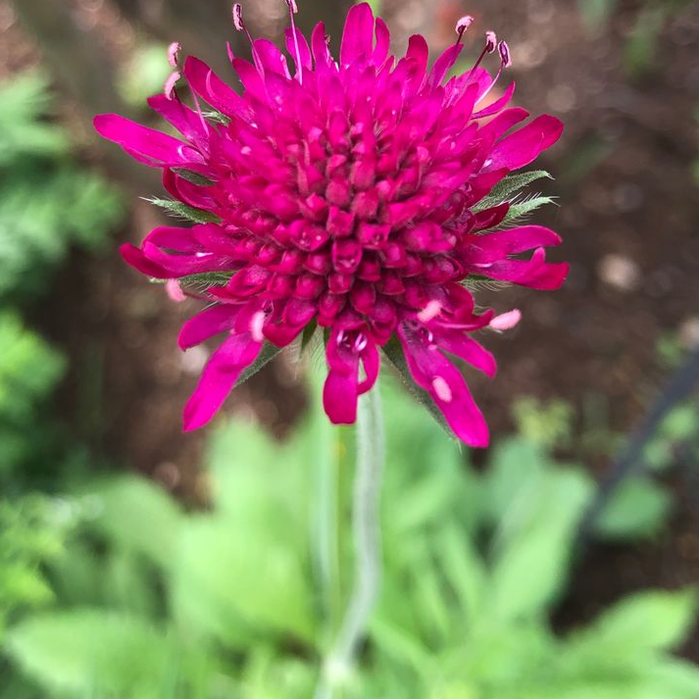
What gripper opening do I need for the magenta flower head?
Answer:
Roughly 3.5 cm
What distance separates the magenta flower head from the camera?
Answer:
Roughly 7.6 cm
